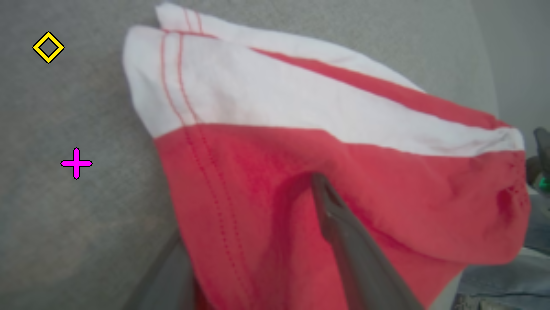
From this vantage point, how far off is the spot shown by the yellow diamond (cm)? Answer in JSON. {"result_cm": 6.9}
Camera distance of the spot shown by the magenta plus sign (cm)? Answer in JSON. {"result_cm": 6.9}
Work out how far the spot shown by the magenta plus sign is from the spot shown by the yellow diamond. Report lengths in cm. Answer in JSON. {"result_cm": 4.4}
